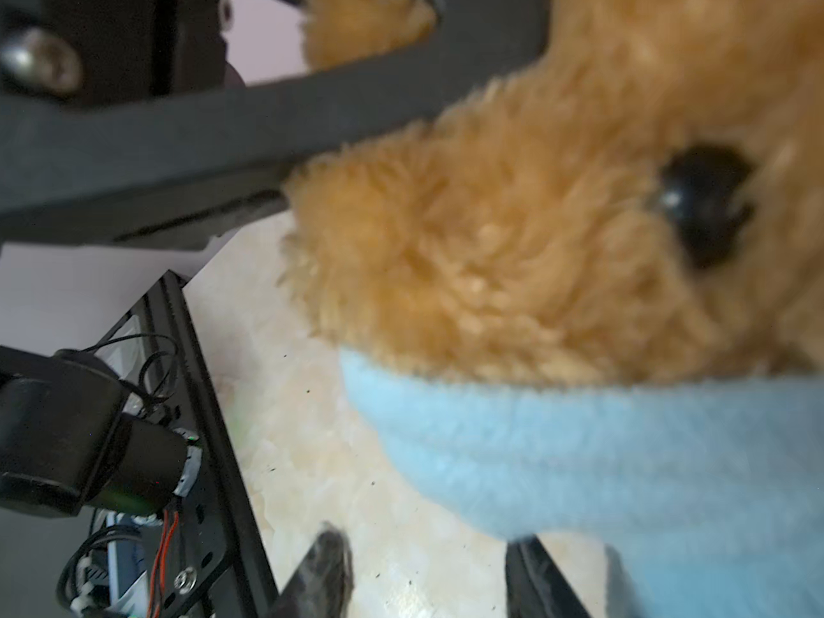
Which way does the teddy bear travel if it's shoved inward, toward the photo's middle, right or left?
left
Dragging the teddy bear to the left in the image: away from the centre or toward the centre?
toward the centre
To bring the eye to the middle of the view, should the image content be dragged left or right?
left
